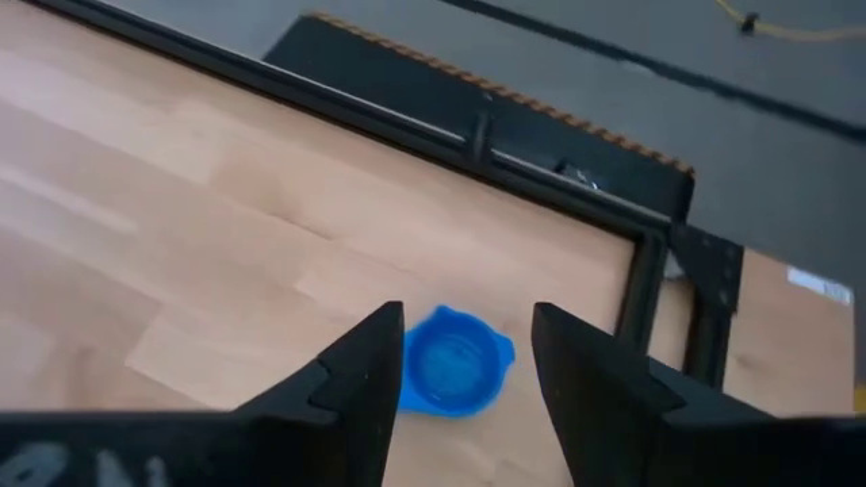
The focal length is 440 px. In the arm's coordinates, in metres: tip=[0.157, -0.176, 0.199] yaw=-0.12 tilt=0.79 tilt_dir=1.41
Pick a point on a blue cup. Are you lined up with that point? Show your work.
Blue cup: pixel (455, 359)
Where the gripper would land if lowered straight down: (436, 392)
Error right in the image ≈ 0.012 m
Error up in the image ≈ 0.022 m
Image right, in the arm's axes = (cos(yaw), sin(yaw)) = (cos(-0.12), sin(-0.12)) = (0.993, -0.120)
Image up, in the arm's axes = (-sin(yaw), cos(yaw)) = (0.120, 0.993)
Move = error right × image right + error up × image up = 0.012 × (0.993, -0.120) + 0.022 × (0.120, 0.993) = (0.015, 0.020) m
New position = tip + move = (0.157, -0.176) + (0.015, 0.020) = (0.172, -0.156) m
Length of the move = √(0.015² + 0.020²) = 0.025 m
Lined up (within 0.02 m)? 0.025 ≥ 0.02, so no
